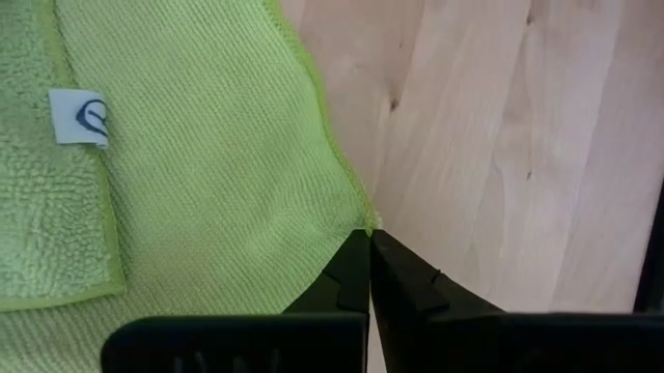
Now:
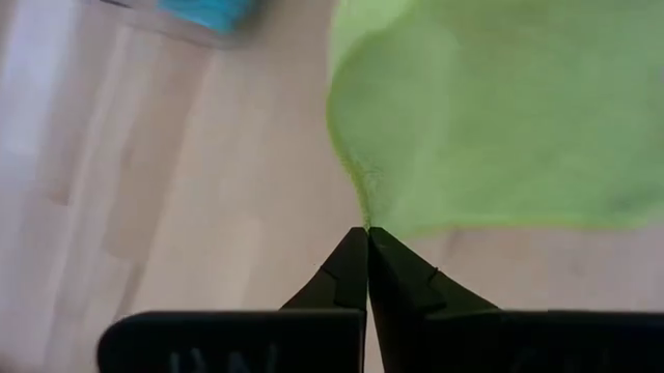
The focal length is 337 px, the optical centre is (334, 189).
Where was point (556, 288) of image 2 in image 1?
[354, 133]
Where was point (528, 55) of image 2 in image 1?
out of view
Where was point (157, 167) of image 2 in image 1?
out of view
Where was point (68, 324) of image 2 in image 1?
out of view
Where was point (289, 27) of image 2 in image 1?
out of view
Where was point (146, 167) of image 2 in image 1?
out of view
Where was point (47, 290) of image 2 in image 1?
out of view
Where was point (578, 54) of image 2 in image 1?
out of view
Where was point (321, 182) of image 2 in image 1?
out of view
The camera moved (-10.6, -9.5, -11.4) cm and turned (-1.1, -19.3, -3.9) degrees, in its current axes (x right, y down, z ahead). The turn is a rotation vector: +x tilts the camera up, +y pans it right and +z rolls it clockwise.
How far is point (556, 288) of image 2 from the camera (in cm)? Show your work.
Match in image 1: (354, 133)
Lens distortion: small
Corrected for the turn = (354, 133) rotated by (1.1, 19.3, 3.9) degrees = (480, 127)
Shift in y = 127 - 288 = -161 px
Pixels from centre = 127 - 189 = -62 px
Depth = (focal length * move down - pixels from centre * move ahead) / shift = (337 * (-9.5) - (-62) * (-11.4)) / (-161) = (-3201.5 - 706.8) / (-161) = -3908.3 / (-161) = 24.3 cm
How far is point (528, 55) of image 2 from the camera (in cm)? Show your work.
Match in image 1: out of view, so can't triangulate
Estimated depth ≈ 23.5 cm
